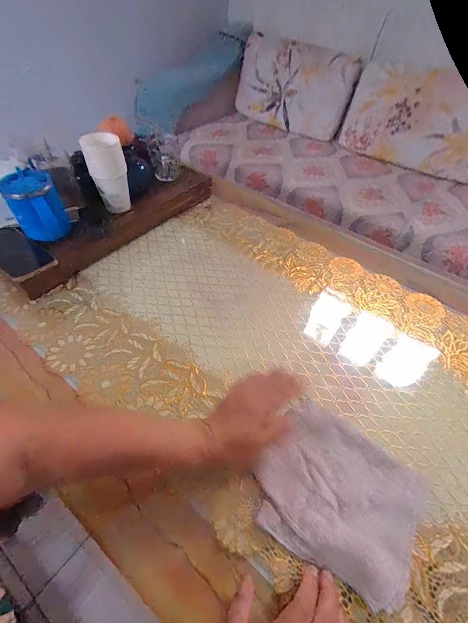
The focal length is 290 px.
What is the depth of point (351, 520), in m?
0.353
